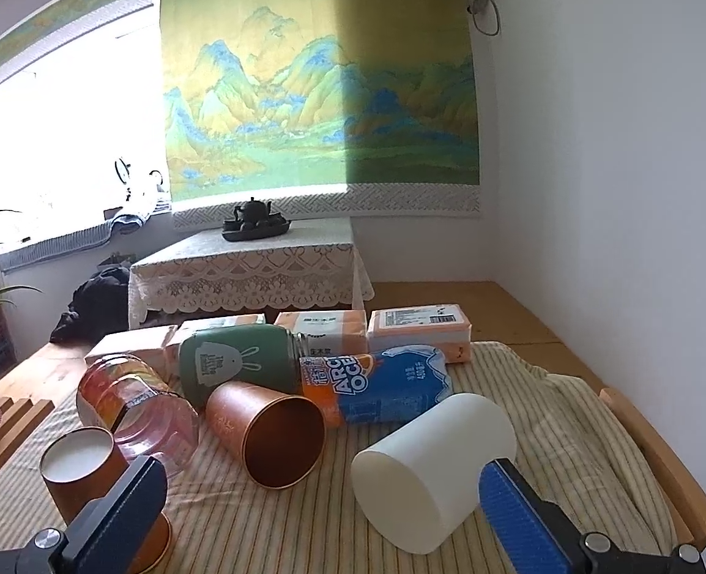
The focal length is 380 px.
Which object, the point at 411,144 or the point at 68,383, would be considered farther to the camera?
the point at 411,144

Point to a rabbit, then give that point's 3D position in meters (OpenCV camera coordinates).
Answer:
[240, 364], at (-0.102, 0.069, 0.327)

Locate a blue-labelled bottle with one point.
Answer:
(381, 385)

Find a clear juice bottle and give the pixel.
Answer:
[136, 410]

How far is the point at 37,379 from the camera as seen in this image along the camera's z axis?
38.85 inches

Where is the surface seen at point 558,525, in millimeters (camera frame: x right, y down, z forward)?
(47, 49, 62)

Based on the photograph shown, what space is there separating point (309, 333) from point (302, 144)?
4.662ft

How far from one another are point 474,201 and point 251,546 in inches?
69.35

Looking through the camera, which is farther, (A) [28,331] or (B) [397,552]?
(A) [28,331]

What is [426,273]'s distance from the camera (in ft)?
6.006

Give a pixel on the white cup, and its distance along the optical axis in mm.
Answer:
[436, 471], 179 mm

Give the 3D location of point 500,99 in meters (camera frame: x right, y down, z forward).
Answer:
(0.684, -0.887, 1.501)

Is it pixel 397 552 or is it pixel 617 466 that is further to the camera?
pixel 617 466

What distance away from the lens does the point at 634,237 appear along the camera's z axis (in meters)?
0.777

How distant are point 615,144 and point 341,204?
1.202 m

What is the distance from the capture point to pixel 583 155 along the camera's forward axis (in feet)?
3.165

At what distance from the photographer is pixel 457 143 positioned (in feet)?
5.382

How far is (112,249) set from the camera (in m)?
1.715

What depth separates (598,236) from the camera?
3.107 ft

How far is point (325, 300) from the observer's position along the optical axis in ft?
3.652

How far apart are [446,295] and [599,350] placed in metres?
0.782
